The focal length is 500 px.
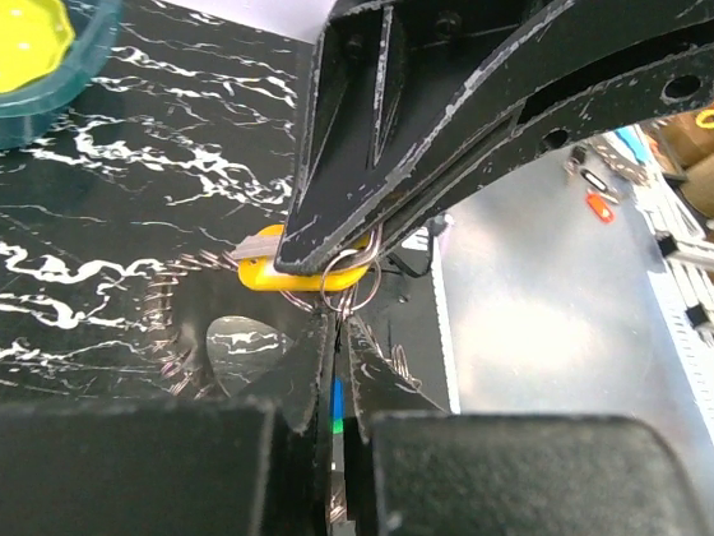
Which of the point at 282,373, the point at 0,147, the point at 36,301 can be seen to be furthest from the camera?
the point at 0,147

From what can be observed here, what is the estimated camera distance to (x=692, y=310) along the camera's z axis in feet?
2.209

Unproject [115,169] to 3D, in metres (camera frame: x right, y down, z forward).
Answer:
(-0.234, -0.096, 0.472)

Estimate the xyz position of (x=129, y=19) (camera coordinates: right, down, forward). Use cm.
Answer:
(-27.1, -29.5, 57.6)

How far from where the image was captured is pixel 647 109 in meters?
0.132

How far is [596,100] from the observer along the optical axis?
12.9cm

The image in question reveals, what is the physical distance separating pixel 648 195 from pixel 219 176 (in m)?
0.668

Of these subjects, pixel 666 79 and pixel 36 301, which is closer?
pixel 666 79

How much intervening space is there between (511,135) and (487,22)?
0.106 feet

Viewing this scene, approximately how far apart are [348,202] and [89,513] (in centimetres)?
10.7

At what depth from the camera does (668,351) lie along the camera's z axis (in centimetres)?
62.9

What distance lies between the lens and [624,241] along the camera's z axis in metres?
0.710

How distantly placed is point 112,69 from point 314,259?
1.712 feet

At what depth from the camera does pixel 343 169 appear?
139 mm

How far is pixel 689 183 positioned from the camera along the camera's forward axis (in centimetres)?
239.3

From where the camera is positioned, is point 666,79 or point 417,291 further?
point 417,291

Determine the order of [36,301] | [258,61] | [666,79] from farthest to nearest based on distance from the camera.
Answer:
[258,61]
[36,301]
[666,79]

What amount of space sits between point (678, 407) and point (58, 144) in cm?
73.0

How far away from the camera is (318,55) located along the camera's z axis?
14.8cm

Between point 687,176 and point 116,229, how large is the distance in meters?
2.706

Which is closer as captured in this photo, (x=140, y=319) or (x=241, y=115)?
(x=140, y=319)

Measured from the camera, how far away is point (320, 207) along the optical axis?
136 mm

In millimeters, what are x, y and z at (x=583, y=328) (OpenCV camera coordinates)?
(269, 72, 594)
